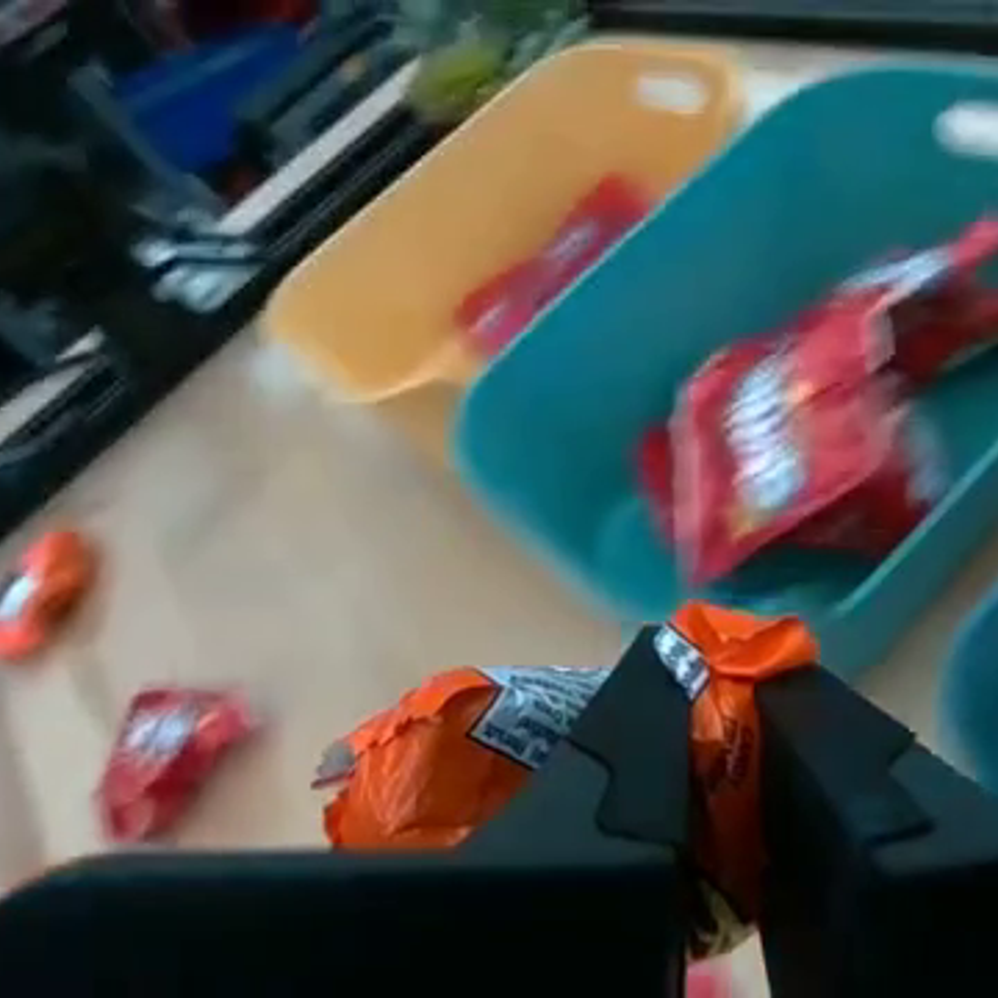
Which is less likely to get stuck when fed through a small hole, the red candy packet seen at [187, 724] or the teal bin seen at [902, 151]? the red candy packet
If you were aiming the camera, would you swing it right or left to put the red candy packet seen at [187, 724] dead centre? left
If the arm's fingers were set just wide enough for the teal bin seen at [902, 151], would they be too wide for the red candy packet seen at [187, 724]? yes
